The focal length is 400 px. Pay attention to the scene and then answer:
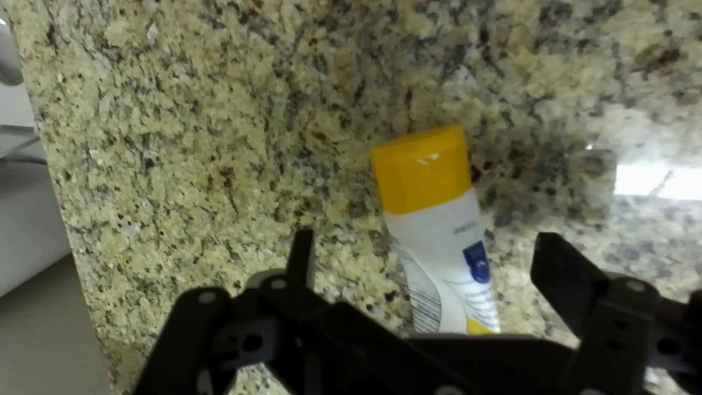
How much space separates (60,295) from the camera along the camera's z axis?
2.528 feet

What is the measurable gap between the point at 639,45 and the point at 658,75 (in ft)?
0.044

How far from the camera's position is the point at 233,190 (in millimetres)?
235

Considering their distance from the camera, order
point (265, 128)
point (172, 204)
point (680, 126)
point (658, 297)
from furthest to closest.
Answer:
point (172, 204)
point (265, 128)
point (680, 126)
point (658, 297)

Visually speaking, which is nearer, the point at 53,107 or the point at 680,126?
the point at 680,126

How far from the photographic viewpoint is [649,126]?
0.157m

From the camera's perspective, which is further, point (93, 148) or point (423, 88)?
point (93, 148)

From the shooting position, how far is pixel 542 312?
0.194 m

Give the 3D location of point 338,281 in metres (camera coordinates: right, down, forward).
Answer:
(-0.007, 0.047, 0.229)

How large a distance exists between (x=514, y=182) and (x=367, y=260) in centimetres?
8.5

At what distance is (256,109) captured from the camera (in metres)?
0.213

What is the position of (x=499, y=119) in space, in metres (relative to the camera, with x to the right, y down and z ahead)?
(0.064, -0.034, 0.174)

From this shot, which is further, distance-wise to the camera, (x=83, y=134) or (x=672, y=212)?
(x=83, y=134)

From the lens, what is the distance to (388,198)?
0.520 feet

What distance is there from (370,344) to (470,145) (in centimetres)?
12.2

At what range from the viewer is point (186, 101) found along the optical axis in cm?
22.6

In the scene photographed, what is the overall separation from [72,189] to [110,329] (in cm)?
11.4

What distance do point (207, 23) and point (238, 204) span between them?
0.323 ft

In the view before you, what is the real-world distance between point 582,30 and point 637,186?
0.217ft

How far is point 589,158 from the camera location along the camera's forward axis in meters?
0.167

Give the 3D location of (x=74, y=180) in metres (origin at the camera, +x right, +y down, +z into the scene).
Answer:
(-0.191, -0.013, 0.279)

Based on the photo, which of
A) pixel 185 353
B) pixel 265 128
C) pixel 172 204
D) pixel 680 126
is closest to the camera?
pixel 185 353

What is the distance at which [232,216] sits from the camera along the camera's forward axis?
24.1cm
